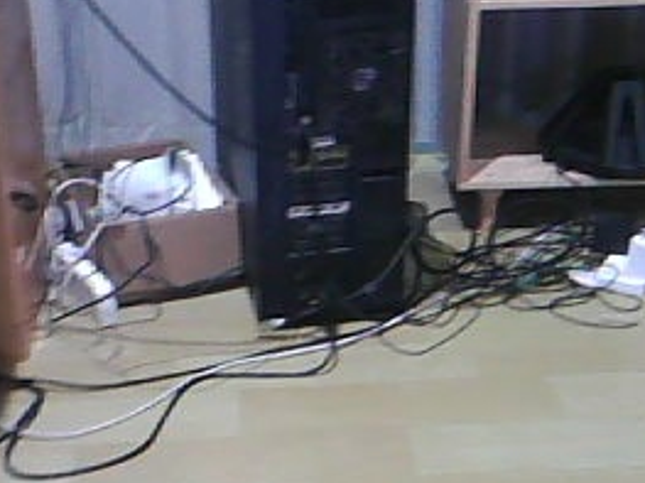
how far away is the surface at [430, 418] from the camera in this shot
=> 1804 mm
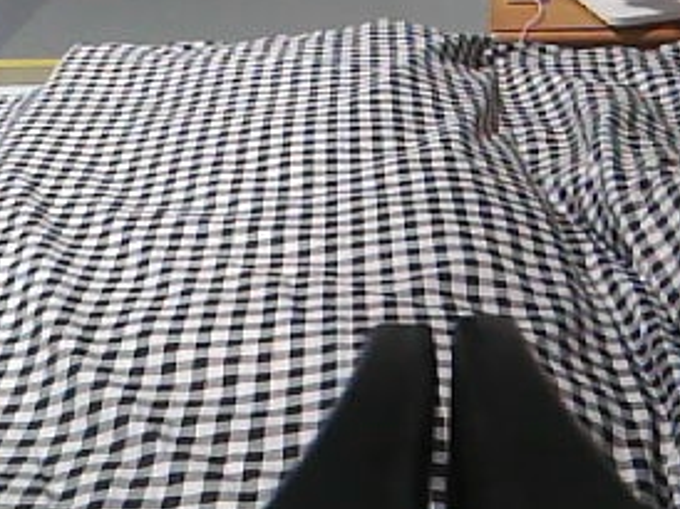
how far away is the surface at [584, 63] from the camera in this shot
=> 1427 mm
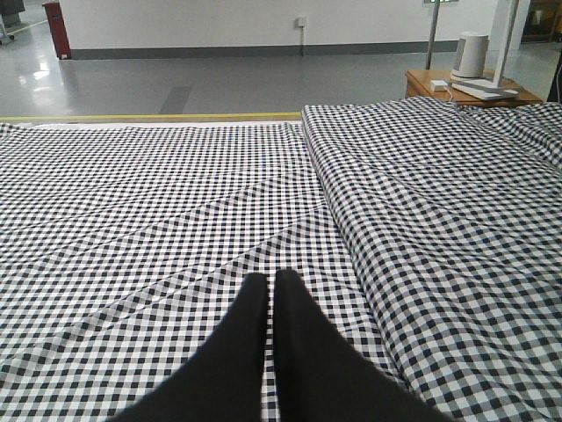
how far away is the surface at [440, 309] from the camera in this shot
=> 598 mm
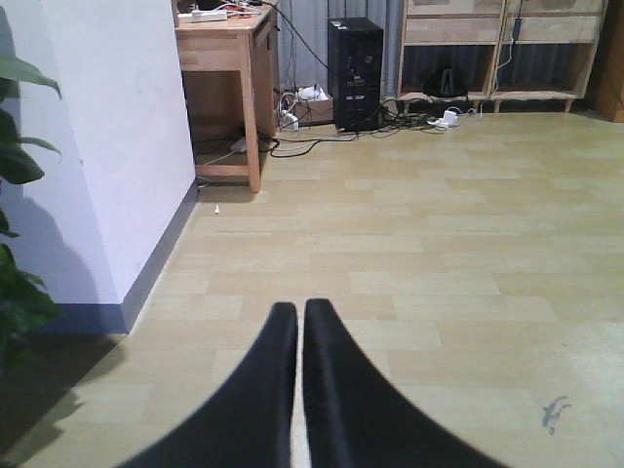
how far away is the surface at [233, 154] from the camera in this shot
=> 2668 mm
